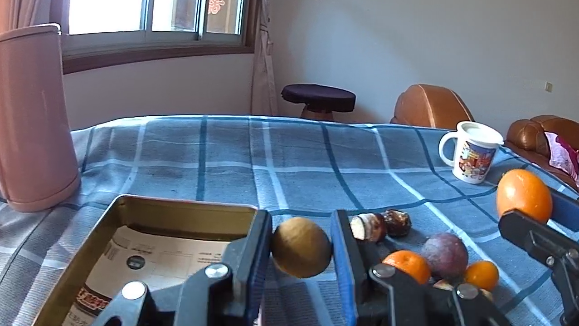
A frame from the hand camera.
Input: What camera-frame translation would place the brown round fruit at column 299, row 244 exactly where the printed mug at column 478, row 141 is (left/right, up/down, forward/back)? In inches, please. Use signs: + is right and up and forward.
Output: +12.5, +1.9, +12.4
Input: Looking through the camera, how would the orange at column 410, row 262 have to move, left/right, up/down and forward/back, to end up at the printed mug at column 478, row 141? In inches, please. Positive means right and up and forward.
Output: +8.7, +4.4, +8.1
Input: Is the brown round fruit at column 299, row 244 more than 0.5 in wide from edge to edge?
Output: yes
